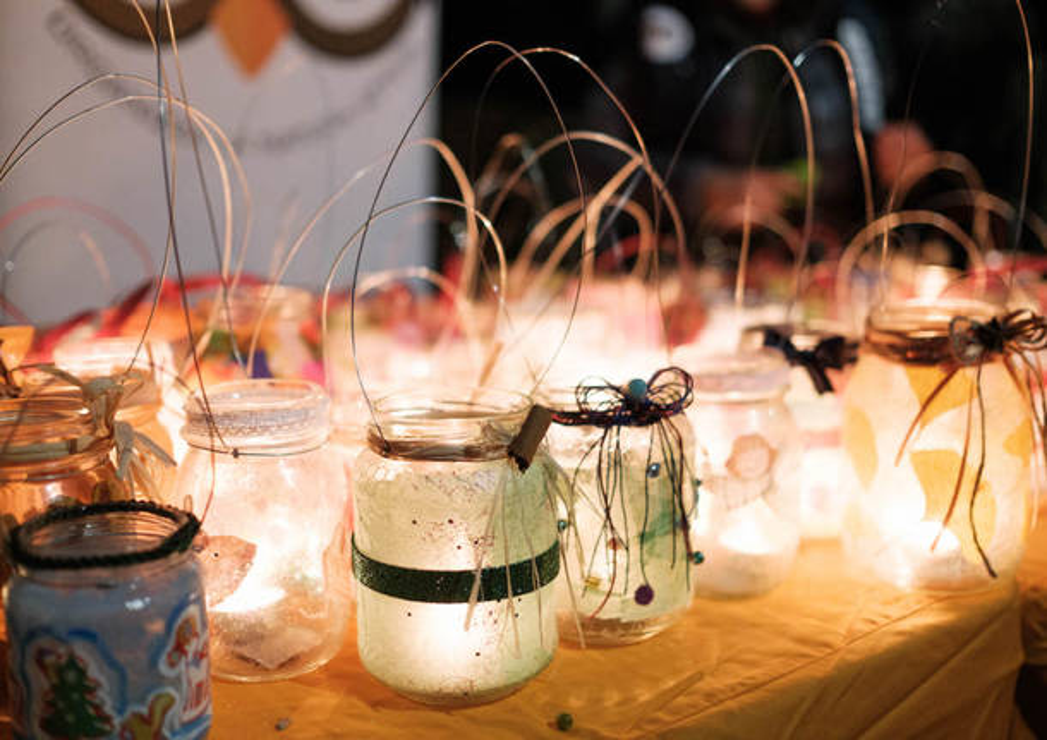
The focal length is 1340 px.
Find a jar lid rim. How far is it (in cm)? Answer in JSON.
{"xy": [103, 560], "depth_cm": 48.1}
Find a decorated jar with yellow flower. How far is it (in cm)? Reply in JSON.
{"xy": [939, 442], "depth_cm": 66.5}
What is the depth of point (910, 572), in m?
0.68
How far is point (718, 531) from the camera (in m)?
0.66
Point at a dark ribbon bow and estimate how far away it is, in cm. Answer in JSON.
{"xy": [812, 356], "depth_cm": 70.0}
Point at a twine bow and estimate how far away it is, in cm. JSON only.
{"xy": [610, 455], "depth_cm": 60.1}
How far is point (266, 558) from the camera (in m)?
0.58
